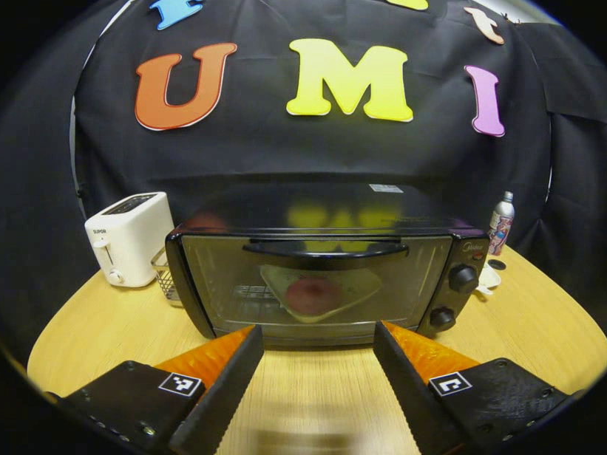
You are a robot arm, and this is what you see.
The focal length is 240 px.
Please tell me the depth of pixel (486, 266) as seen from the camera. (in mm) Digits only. 388
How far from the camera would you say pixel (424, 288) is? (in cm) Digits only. 21.4
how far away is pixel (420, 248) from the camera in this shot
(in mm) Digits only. 193
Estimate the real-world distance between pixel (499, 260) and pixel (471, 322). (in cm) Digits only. 27.8
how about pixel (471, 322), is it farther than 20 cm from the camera yep
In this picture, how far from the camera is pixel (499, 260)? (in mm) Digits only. 430
